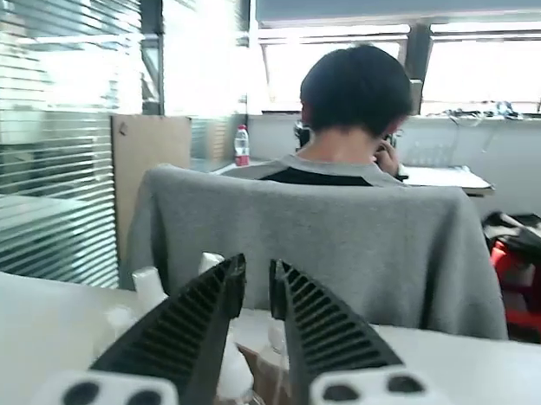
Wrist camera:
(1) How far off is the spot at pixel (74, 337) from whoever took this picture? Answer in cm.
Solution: The camera is 49.5 centimetres from the spot at pixel (74, 337).
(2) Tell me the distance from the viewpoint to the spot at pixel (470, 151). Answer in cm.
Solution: The depth is 194.5 centimetres.
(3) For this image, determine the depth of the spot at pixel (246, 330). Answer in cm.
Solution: That's 51.0 centimetres.
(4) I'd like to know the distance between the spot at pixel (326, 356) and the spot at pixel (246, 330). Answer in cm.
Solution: Looks like 44.4 centimetres.
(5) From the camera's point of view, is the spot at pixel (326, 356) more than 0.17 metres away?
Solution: Nope
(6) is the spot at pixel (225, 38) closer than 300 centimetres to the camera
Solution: Yep
